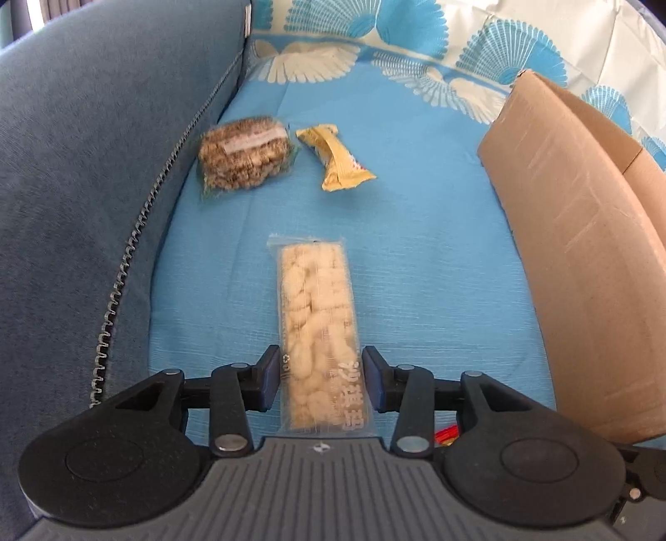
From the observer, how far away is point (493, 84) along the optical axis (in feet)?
1.417

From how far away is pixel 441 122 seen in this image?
0.342m

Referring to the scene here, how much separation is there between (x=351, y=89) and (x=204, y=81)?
201 mm

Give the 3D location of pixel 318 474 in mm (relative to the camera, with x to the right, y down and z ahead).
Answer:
(-1, 39, 52)

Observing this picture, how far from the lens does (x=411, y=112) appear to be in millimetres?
341

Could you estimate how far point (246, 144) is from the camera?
0.767ft

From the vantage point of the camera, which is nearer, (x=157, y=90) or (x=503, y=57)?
(x=157, y=90)

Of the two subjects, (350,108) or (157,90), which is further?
(350,108)

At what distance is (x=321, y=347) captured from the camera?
14.0 centimetres

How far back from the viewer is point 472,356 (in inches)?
7.54

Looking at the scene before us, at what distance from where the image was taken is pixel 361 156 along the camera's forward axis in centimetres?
27.9

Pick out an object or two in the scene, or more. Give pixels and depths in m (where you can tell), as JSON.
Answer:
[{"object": "crumpled yellow wrapper bar", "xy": [333, 158], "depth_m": 0.220}, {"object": "long clear-wrapped pale puffed-rice bar", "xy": [319, 329]}, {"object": "blue sofa cover", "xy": [437, 258], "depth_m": 0.230}, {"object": "dark blue armrest", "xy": [83, 175], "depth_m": 0.105}]

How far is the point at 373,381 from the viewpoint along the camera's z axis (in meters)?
0.109

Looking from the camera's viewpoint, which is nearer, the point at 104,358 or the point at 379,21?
the point at 104,358

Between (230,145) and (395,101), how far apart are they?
24.0 centimetres

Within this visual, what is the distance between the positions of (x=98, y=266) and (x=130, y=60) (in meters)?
0.126

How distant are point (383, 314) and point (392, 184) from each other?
0.130 metres

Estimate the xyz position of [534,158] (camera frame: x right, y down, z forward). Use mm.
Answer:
(194, -110, 220)
